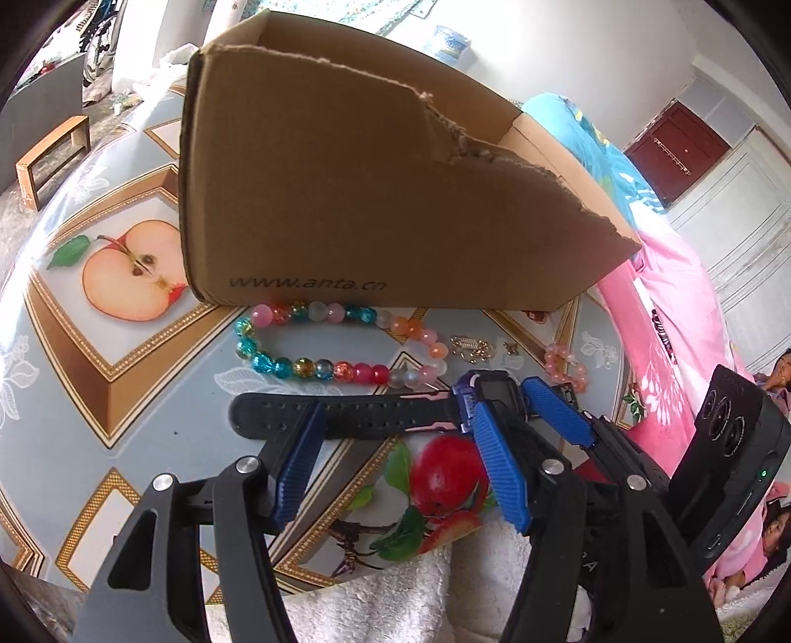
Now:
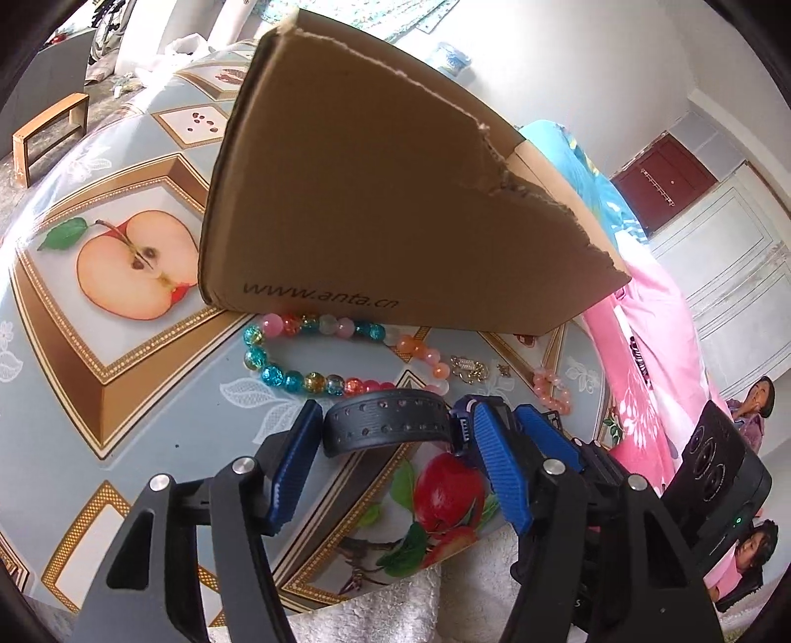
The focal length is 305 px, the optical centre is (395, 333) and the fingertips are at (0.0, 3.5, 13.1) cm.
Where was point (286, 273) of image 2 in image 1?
[269, 266]
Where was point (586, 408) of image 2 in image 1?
[604, 385]
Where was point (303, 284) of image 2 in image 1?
[286, 274]
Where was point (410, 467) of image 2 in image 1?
[406, 449]
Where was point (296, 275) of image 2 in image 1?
[278, 266]
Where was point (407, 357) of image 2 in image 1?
[402, 338]
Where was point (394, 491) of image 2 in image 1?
[388, 474]
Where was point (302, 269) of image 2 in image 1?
[283, 260]
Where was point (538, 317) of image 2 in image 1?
[546, 291]
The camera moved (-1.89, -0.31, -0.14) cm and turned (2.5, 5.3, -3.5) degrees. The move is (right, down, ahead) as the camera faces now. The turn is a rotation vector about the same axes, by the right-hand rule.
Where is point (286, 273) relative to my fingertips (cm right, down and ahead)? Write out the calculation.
In image 1: (269, 266)
Lens distortion: too large to triangulate
Depth by eye ≈ 11.1 cm
Right of the camera ≈ -4.2 cm
Down from the camera ≈ -2.3 cm
From the fingertips = (right, down, depth) - fingertips = (-4.2, -2.3, 11.1) - (0.0, 3.5, 13.1) = (-4.2, -5.8, -2.0) cm
Is that point where the fingertips would close? no
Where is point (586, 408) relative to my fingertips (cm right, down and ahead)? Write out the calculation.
In image 1: (604, 385)
Lens distortion: too large to triangulate
Depth by eye ≈ 26.5 cm
Right of the camera ≈ 19.8 cm
Down from the camera ≈ 7.8 cm
From the fingertips = (right, down, depth) - fingertips = (19.8, 7.8, 26.5) - (0.0, 3.5, 13.1) = (19.8, 4.3, 13.4) cm
Is that point where the fingertips would close? no
